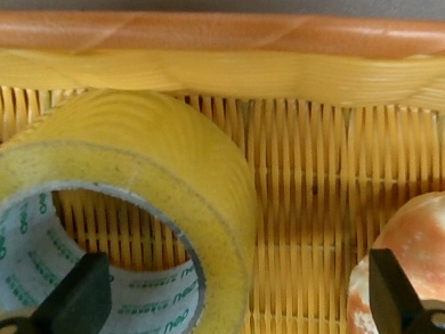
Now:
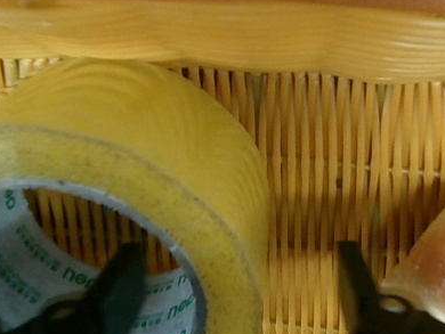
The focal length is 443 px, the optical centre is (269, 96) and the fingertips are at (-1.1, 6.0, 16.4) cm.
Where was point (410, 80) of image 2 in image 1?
[368, 104]
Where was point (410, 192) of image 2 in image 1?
[374, 196]
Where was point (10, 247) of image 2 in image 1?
[43, 246]
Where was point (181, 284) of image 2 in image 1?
[184, 276]
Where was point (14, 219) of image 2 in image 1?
[45, 222]
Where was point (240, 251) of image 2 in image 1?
[231, 236]
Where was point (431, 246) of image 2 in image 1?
[388, 238]
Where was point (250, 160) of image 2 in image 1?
[240, 169]
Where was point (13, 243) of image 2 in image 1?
[44, 242]
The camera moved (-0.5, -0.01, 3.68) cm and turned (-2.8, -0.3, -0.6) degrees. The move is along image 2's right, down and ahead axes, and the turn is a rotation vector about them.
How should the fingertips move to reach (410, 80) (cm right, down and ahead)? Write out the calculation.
In image 1: (368, 104)
Lens distortion: small
Corrected for the turn = (368, 104) rotated by (2.8, 0.3, 0.6) degrees = (370, 83)
Disparity in x = 370 − 410 = -40 px
Pixels from centre = 370 − 269 = 101 px
Depth = (focal length × move right − pixels from centre × move ahead) ÷ disparity = (443 × (-0.5) − 101 × 3.68) ÷ (-40) = (-221.5 − 371.68) ÷ (-40) = -593.18 ÷ (-40) = 14.8 cm
Right of the camera = (x − centre x) × depth ÷ focal length = (410 − 269) × 14.8 ÷ 443 = 4.7 cm
Down from the camera = (y − centre y) × depth ÷ focal length = (80 − 96) × 14.8 ÷ 443 = -0.5 cm
Offset = (right, down, depth) − fingertips = (4.7, -0.5, 14.8) − (-1.1, 6.0, 16.4) = (5.8, -6.5, -1.6) cm
Is that point where the fingertips would close? no
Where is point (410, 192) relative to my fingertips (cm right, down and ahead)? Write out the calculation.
In image 1: (374, 196)
Lens distortion: small
Corrected for the turn = (374, 196) rotated by (2.8, 0.3, 0.6) degrees = (374, 175)
Disparity in x = 374 − 410 = -36 px
Pixels from centre = 374 − 269 = 105 px
Depth = (focal length × move right − pixels from centre × move ahead) ÷ disparity = (443 × (-0.5) − 105 × 3.68) ÷ (-36) = (-221.5 − 386.4) ÷ (-36) = -607.9 ÷ (-36) = 16.9 cm
Right of the camera = (x − centre x) × depth ÷ focal length = (410 − 269) × 16.9 ÷ 443 = 5.4 cm
Down from the camera = (y − centre y) × depth ÷ focal length = (192 − 96) × 16.9 ÷ 443 = 3.7 cm
Offset = (right, down, depth) − fingertips = (5.4, 3.7, 16.9) − (-1.1, 6.0, 16.4) = (6.5, -2.3, 0.5) cm
Is that point where the fingertips would close? no
